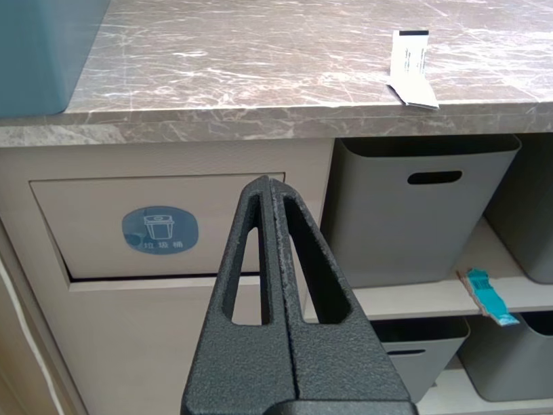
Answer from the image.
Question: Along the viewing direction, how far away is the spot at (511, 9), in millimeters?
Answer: 750 millimeters from the camera.

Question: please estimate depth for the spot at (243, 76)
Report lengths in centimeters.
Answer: Close to 49.1 centimeters.

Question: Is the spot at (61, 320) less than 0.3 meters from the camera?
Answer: Nope.

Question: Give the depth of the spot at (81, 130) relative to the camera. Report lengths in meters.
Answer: The depth is 0.420 meters.

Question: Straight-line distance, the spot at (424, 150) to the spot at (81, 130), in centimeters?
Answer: Somewhere around 46.4 centimeters.

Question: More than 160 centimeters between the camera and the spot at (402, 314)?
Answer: Nope.

